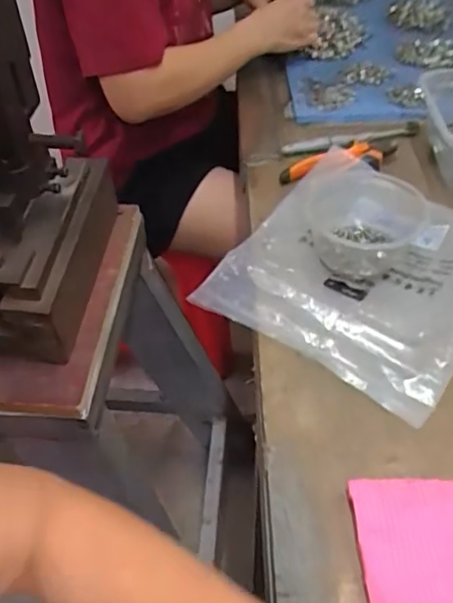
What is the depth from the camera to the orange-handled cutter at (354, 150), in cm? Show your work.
Opposite edges: (282, 170), (396, 149)
True size parallel to the image plane ≈ 13.8 cm
Size in the image = √((396 − 282)² + (170 − 149)²) = 116 px
Focal length ≈ 560 px
Depth = focal length × true size ÷ size in the image = 560 × 13.8 ÷ 116 = 66.6 cm
